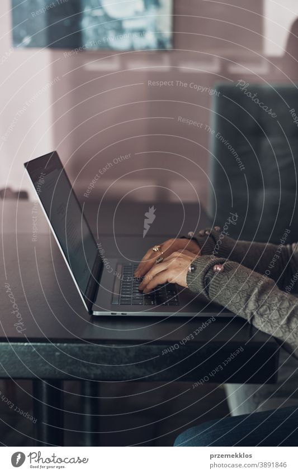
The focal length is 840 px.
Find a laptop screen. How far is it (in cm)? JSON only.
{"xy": [66, 218], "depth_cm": 120.3}
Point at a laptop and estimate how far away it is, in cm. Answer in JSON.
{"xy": [91, 260], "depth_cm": 125.5}
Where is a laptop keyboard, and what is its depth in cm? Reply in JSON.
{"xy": [139, 296], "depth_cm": 115.6}
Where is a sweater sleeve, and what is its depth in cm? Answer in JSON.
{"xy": [255, 255], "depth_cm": 131.9}
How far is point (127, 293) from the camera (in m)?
1.162
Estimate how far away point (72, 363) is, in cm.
103.0
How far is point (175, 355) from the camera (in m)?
1.032
